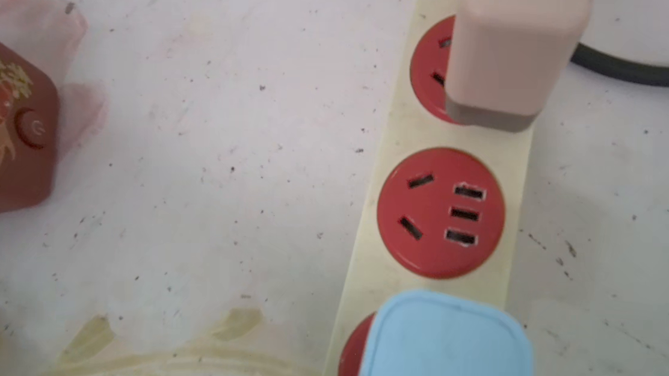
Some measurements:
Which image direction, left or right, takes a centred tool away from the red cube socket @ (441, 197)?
left
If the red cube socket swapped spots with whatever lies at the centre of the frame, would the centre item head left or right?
right
